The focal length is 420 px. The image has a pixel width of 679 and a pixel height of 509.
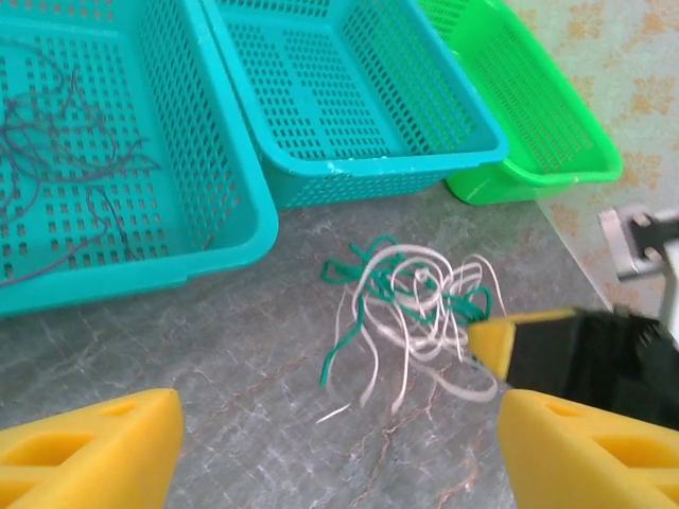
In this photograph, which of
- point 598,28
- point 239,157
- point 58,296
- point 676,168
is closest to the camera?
point 58,296

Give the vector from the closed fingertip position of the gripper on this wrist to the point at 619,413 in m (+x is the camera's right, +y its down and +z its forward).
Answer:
(0.135, 0.041, 0.104)

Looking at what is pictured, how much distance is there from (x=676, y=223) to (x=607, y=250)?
0.466 meters

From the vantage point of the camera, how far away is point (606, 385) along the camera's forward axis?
0.700 ft

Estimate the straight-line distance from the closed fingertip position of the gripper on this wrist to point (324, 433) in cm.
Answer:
23.8

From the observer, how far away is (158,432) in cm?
8.4

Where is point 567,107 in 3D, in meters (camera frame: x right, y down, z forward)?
(0.329, -0.209, 0.585)

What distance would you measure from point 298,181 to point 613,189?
0.498 meters

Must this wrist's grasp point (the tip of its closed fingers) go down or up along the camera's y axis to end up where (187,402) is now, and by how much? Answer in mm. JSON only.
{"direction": "down", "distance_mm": 65}

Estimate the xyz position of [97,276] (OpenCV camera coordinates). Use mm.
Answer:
(-113, 10, 197)

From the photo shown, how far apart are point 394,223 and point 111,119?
0.939ft

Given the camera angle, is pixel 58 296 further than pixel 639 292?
No

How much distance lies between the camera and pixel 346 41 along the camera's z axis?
21.91 inches

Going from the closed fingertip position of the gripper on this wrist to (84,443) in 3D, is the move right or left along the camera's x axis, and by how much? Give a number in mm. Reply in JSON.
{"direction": "left", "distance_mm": 44}

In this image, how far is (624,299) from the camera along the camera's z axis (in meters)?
0.599

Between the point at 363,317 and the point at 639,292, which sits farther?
the point at 639,292

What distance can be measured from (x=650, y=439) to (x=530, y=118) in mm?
653

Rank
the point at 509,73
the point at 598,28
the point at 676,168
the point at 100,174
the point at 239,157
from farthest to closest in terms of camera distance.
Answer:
the point at 509,73 → the point at 598,28 → the point at 676,168 → the point at 100,174 → the point at 239,157

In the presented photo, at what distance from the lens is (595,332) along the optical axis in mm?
220

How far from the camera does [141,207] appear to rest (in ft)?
1.104

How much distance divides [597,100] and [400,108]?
12.04 inches

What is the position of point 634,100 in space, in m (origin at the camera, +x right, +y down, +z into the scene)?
(0.397, -0.205, 0.545)

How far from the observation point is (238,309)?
1.081 feet

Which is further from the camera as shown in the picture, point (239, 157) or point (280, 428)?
point (280, 428)

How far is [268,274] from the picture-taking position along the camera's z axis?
0.356 m

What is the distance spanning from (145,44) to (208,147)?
17.2 cm

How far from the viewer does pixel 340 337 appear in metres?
0.355
